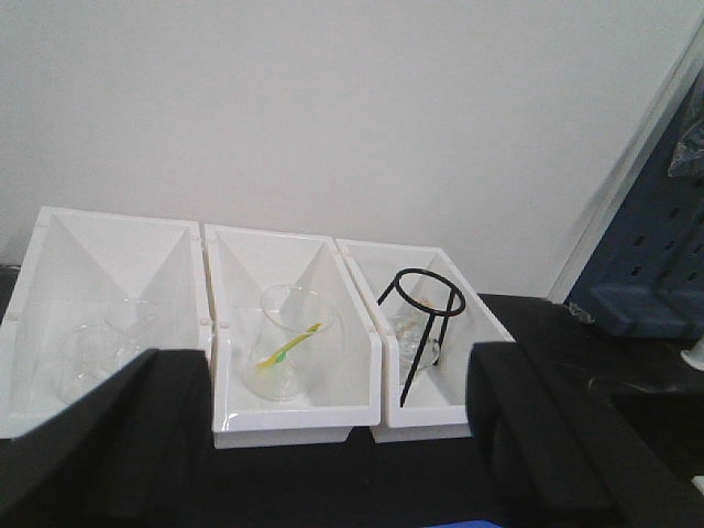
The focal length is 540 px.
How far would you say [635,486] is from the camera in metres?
0.072

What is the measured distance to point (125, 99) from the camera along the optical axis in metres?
0.577

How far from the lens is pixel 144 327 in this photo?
559 millimetres

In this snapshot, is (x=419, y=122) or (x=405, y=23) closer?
(x=405, y=23)

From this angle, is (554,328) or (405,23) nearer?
(405,23)

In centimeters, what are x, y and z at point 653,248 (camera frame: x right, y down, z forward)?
(51.5, 1.0, 89.5)

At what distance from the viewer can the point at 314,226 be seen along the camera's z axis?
2.386 ft

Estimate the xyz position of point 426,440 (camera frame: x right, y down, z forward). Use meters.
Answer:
(0.093, 0.210, 0.577)

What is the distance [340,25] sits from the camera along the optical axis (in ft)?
1.951

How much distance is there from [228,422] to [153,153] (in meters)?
0.321

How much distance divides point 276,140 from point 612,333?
0.600 m

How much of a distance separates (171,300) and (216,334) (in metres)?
0.127

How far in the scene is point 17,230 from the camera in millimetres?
621

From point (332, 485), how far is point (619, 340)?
592 millimetres

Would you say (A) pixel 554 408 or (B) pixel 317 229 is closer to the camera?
(A) pixel 554 408

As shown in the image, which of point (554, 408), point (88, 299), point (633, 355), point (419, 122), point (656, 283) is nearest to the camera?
point (554, 408)

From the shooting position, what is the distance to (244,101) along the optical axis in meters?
0.612

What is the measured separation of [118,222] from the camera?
1.914 feet

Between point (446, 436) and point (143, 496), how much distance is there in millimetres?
558

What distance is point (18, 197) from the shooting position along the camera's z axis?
0.602 meters

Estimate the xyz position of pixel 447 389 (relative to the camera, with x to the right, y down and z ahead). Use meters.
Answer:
(0.129, 0.176, 0.648)

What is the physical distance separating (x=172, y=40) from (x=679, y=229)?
81.4cm

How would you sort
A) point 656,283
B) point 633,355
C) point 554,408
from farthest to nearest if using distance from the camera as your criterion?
point 656,283
point 633,355
point 554,408
